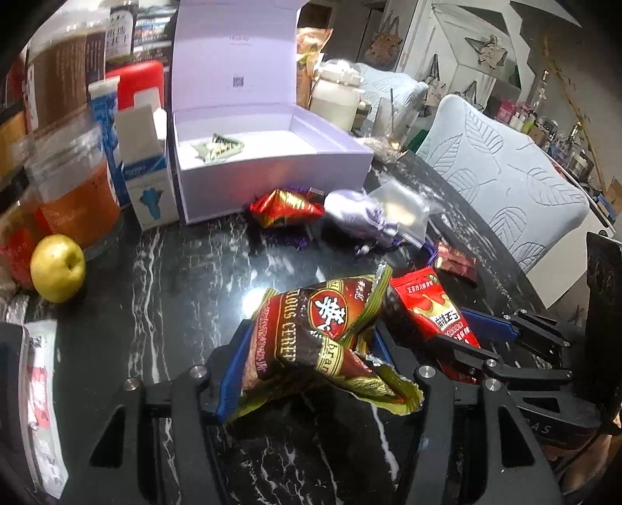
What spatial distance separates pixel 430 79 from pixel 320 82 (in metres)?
1.93

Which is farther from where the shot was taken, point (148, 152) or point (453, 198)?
point (453, 198)

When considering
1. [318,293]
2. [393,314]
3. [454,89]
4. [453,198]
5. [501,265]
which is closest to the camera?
[318,293]

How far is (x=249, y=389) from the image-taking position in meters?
0.08

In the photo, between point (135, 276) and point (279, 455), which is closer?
point (279, 455)

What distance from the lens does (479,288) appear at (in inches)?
9.02

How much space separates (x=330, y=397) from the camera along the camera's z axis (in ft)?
0.43

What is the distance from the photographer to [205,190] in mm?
197

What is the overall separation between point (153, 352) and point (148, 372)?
0.01 metres

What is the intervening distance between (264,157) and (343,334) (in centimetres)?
17.7

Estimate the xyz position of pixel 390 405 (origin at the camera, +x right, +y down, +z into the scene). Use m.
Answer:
(0.030, 0.056, 0.071)

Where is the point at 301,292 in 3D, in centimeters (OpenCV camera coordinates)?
(-0.4, 1.5, 9.1)

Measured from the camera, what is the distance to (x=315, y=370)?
70mm

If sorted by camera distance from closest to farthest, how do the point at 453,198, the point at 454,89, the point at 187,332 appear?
1. the point at 187,332
2. the point at 453,198
3. the point at 454,89

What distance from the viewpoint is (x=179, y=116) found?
29.1 centimetres

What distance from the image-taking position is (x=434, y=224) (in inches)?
11.77

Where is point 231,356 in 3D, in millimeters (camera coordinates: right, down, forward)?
(-31, 40, 82)

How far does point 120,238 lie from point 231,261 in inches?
4.76

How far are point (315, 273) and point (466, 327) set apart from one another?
0.13 meters

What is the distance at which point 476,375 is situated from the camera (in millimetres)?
103

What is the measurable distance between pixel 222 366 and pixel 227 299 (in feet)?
0.30

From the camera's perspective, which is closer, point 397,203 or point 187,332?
point 187,332

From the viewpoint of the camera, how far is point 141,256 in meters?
0.17
